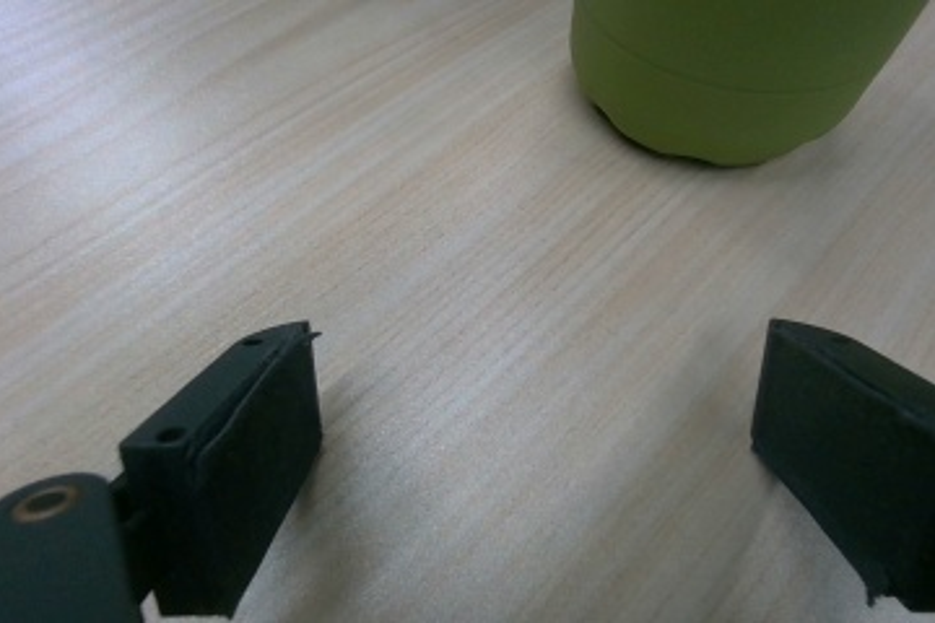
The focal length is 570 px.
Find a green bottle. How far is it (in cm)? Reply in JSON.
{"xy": [733, 79], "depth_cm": 11.1}
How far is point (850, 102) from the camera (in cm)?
12.2
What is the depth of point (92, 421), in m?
0.10
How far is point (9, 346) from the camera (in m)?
0.11
